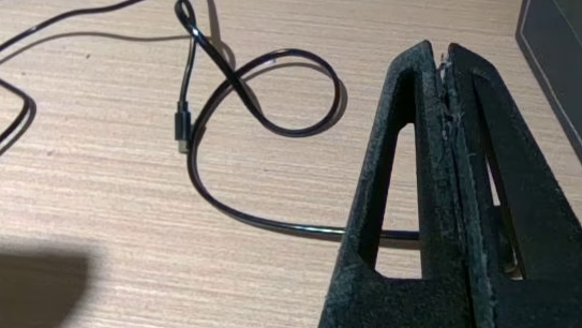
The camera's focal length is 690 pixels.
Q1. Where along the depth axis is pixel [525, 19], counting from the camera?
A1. About 41.0 cm from the camera.

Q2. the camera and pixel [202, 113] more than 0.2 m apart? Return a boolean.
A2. true

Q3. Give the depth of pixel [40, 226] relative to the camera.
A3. 36.4 cm, roughly.

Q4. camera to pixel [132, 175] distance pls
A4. It's roughly 38.1 cm from the lens.

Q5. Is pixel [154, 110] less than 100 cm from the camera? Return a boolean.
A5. true

